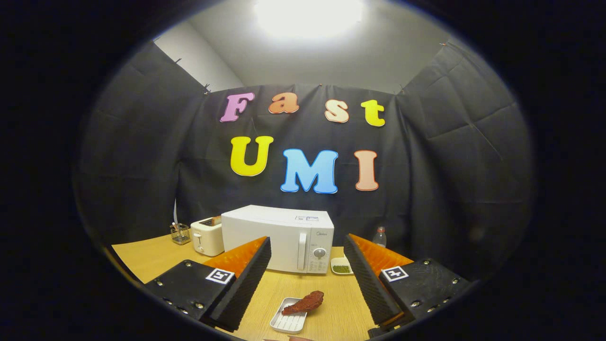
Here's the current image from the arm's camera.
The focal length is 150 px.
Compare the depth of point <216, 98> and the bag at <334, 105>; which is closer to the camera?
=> Bag not found.
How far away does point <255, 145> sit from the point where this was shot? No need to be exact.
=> 101 centimeters.
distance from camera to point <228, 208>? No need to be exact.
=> 93 centimeters.
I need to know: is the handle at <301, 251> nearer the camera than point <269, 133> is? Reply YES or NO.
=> YES.
